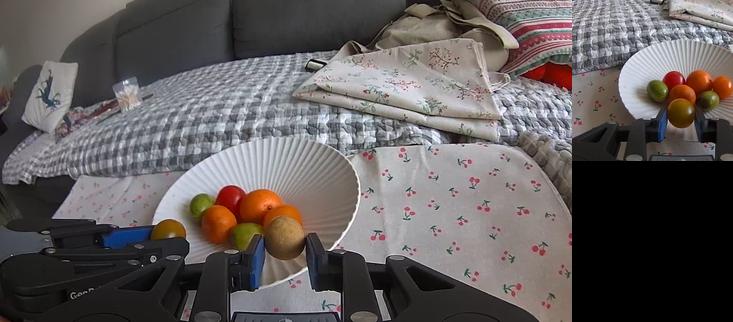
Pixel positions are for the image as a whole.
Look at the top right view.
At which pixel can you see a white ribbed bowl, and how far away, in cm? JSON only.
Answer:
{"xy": [688, 56], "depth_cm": 29.5}

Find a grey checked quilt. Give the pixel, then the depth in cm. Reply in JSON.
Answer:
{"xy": [586, 32], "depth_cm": 31.7}

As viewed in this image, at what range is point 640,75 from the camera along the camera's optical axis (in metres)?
0.253

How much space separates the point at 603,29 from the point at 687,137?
0.276 m

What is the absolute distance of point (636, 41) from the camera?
31.8 cm

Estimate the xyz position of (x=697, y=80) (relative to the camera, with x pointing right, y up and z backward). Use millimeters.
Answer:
(63, -1, -221)

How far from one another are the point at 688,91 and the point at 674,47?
12.9 centimetres

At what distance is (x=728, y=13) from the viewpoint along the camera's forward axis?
0.422m

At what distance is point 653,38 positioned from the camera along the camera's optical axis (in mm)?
323

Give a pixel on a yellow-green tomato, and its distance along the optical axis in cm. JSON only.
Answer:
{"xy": [681, 112], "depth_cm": 13.9}

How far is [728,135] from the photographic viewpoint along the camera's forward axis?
0.076 metres

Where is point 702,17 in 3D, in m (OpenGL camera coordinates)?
(0.119, 0.155, -0.360)

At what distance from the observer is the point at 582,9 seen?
0.483 meters

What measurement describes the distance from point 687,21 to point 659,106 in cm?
24.4

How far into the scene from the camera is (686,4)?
43.4 cm

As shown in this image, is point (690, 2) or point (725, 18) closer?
point (725, 18)

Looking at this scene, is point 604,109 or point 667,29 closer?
point 604,109

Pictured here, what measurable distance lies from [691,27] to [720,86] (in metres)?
0.190

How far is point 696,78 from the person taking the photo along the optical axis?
22.3 cm
